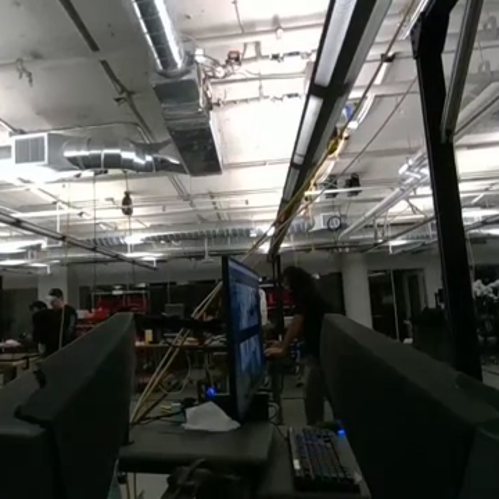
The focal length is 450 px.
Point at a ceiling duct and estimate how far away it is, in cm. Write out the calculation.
Pixel: (176, 81)
Endpoints: (157, 93), (202, 77)
Size in the image = √((202 - 157)² + (93 - 77)²) = 48 px
Physical size ≈ 29.2 cm
Distance = focal length · physical size / size in the image = 450 · 29.2 / 48 = 273.8 cm
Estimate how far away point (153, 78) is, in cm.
268.7
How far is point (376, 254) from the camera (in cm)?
545.3
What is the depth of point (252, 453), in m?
1.133
